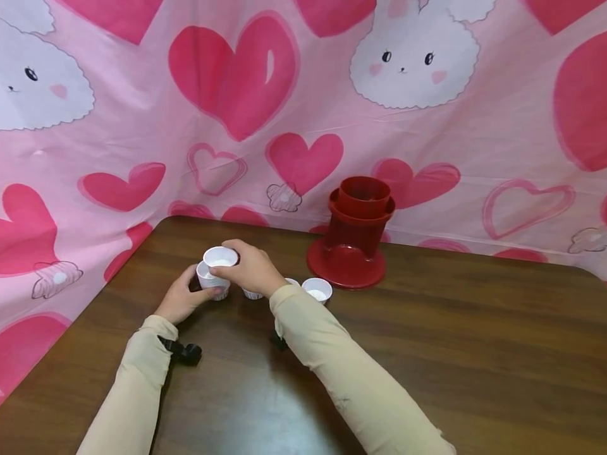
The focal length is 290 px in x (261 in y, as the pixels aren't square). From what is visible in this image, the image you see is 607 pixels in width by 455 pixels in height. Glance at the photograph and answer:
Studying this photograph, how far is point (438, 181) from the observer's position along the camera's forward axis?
1.917 ft

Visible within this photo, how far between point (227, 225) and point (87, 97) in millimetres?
445

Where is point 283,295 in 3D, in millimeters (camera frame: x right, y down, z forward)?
(-28, 105, 406)

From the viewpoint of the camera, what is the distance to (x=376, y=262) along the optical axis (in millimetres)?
661

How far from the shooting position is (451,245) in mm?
704

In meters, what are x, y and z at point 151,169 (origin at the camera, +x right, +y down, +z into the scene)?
(-0.296, -0.126, 0.541)

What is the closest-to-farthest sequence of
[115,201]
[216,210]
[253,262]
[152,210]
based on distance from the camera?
1. [253,262]
2. [115,201]
3. [152,210]
4. [216,210]

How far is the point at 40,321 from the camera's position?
449 mm

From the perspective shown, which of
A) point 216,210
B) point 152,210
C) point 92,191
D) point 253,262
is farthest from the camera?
point 216,210

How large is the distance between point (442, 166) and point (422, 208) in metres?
0.112

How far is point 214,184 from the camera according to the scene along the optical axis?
663 mm

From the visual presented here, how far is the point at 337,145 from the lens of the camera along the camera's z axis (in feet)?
1.852

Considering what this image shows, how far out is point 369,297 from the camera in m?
0.606

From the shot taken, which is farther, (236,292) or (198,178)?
(198,178)

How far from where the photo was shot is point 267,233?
72.9 centimetres

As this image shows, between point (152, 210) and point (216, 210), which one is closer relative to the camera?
point (152, 210)

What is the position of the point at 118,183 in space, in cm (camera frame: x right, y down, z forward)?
(-34.8, -9.2, 51.4)

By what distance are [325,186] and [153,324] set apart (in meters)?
0.424

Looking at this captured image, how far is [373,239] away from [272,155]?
28.6cm

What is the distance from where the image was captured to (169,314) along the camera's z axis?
0.463 meters

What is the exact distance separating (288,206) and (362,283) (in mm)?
243

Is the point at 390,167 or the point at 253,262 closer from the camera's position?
the point at 253,262

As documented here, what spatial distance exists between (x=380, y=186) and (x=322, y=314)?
277 mm
